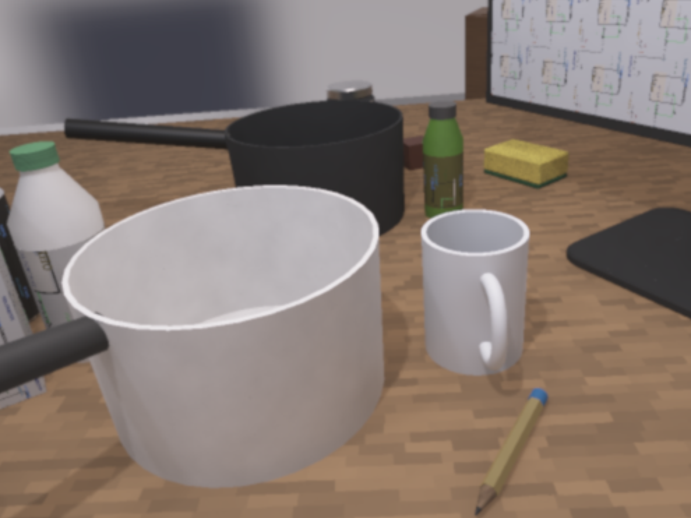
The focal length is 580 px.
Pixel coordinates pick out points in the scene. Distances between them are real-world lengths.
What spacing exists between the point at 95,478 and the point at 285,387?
0.143m

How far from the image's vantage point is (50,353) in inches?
11.36

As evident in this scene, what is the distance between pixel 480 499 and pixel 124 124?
20.30 inches

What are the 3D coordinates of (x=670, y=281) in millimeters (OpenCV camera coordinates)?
(274, 19, 482)

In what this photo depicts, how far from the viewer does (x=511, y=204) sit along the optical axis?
0.675 meters

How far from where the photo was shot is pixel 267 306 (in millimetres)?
515

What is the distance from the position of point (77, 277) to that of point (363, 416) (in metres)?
0.205

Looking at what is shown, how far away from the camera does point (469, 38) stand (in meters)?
2.083

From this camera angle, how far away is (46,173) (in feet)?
1.382

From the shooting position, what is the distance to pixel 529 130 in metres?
0.930

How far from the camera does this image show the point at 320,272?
48.3cm

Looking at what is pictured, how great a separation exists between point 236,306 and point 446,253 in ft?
0.699

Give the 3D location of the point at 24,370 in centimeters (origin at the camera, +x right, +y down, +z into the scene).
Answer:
(-15.2, 5.3, 27.9)

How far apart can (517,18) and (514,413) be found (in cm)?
42.7

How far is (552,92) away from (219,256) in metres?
0.380

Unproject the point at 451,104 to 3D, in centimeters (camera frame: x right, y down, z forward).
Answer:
(11.4, -16.6, 60.8)

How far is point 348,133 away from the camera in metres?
0.740

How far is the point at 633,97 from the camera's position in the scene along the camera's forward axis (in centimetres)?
51.6
